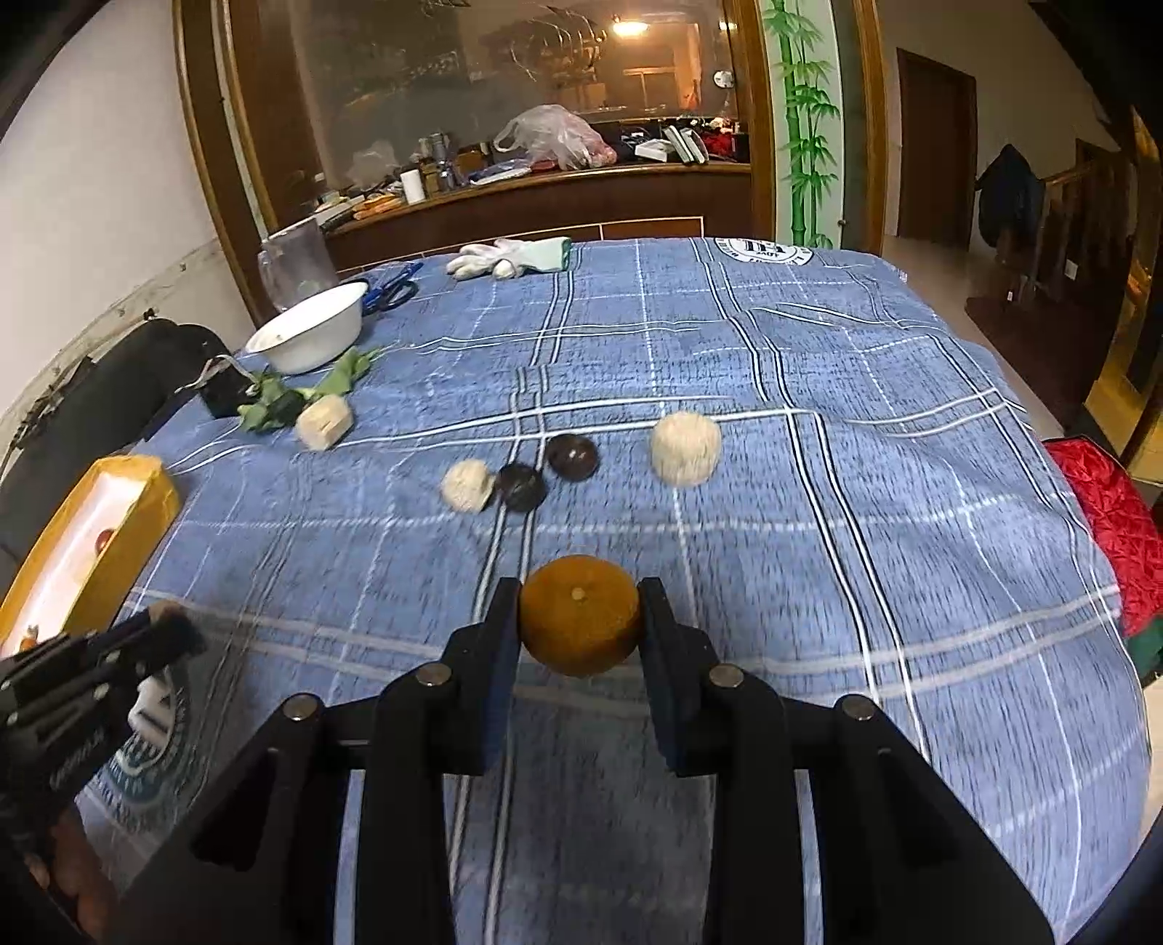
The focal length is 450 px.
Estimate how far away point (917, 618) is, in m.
0.140
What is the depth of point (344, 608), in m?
0.190
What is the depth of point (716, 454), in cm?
20.6
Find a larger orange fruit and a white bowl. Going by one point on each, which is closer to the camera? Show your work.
Larger orange fruit: pixel (579, 605), depth ≈ 10.2 cm
White bowl: pixel (317, 329), depth ≈ 36.0 cm
Compare the depths: 10.2 < 36.0
Closer to the camera: larger orange fruit
